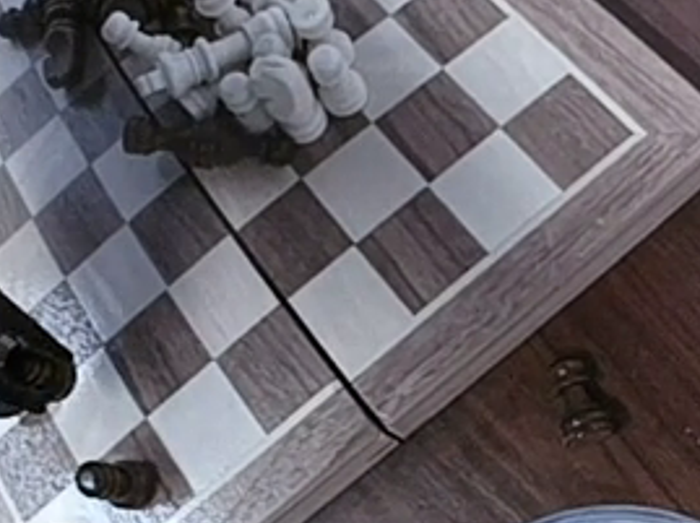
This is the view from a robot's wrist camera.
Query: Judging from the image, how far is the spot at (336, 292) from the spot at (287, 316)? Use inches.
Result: 0.7 inches.
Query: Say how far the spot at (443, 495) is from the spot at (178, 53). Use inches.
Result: 6.5 inches.
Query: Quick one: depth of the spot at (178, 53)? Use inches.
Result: 11.2 inches.
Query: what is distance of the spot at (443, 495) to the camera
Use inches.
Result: 10.7 inches.
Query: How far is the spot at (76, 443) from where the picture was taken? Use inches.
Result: 11.1 inches.
